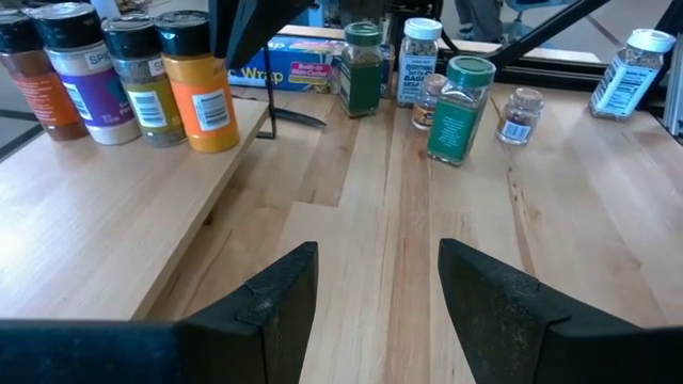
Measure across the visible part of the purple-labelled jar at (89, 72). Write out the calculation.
Physical size ~ 4.2 cm
Endpoints: (63, 83), (112, 64)
Size in the image = sqrt((112 - 63)**2 + (83 - 64)**2) = 53 px
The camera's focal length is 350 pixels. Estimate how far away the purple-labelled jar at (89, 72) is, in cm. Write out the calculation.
Depth = focal length * physical size / size in the image = 350 * 4.2 / 53 = 27.7 cm
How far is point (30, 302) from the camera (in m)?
0.206
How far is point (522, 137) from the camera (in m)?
0.419
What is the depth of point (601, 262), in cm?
29.8
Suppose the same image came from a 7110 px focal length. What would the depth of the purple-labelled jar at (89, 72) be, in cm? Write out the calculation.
Depth = focal length * physical size / size in the image = 7110 * 4.2 / 53 = 563.4 cm
